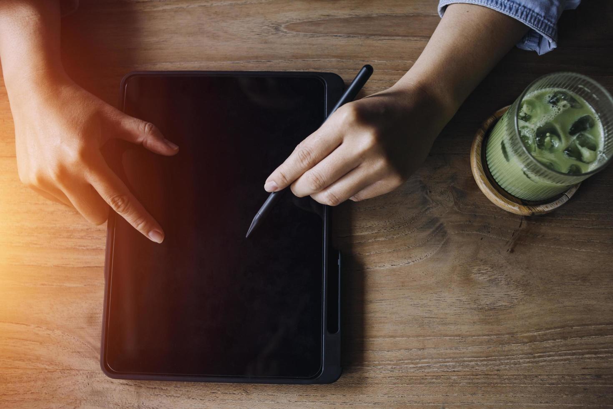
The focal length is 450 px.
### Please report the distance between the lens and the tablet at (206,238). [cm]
Approximately 36.7 centimeters.

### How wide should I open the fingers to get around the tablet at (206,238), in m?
Approximately 0.177 meters.

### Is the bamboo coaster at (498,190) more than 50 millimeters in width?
Yes.

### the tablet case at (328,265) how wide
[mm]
Approximately 189 millimeters.

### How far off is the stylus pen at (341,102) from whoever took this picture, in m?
Approximately 0.355 meters.

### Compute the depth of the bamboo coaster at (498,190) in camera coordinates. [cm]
Approximately 36.3 centimeters.

